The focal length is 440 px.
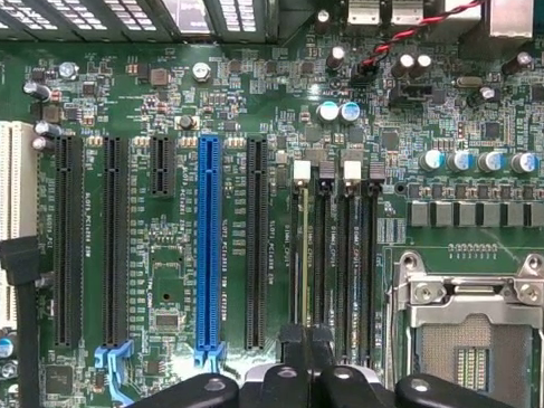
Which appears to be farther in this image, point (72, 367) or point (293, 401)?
point (72, 367)

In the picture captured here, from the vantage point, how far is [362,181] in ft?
0.614

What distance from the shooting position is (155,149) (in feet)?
0.612

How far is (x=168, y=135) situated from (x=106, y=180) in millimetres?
35

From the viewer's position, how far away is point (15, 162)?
0.598ft

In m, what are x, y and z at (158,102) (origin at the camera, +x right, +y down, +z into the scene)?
(-0.050, -0.045, 0.194)

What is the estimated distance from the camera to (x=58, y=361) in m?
0.198

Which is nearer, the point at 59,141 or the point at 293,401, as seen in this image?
the point at 293,401

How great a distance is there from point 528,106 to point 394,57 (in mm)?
64

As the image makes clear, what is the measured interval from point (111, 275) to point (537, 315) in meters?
0.188

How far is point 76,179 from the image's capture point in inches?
7.56

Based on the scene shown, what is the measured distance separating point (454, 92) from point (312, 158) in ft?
0.233

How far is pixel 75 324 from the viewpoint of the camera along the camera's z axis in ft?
0.638

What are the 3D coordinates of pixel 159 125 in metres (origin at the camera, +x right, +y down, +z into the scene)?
(-0.050, -0.035, 0.194)

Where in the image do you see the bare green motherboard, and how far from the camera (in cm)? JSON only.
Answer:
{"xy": [258, 121], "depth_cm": 19.4}

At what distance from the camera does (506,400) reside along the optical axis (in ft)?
0.634

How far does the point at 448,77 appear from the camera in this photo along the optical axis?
19.3 centimetres
